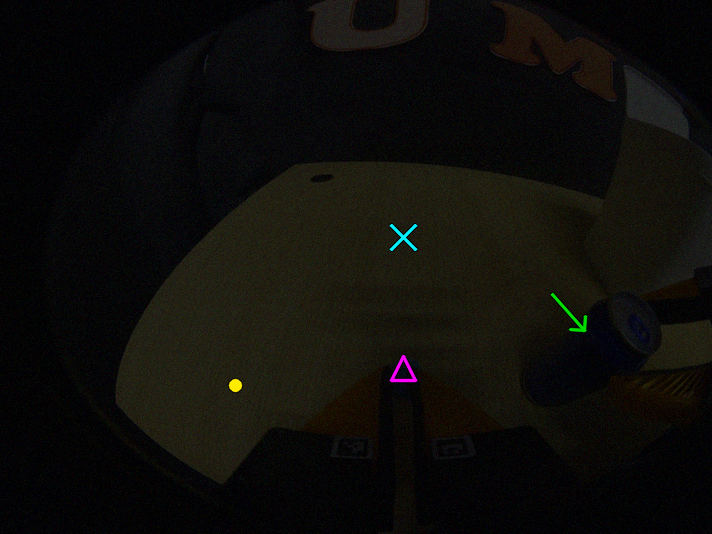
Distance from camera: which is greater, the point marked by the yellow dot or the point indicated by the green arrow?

The point marked by the yellow dot.

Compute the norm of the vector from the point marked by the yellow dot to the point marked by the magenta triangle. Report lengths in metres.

0.154 m.

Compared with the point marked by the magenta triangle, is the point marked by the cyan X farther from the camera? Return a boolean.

True

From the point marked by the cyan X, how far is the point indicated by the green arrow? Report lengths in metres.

0.251 m.

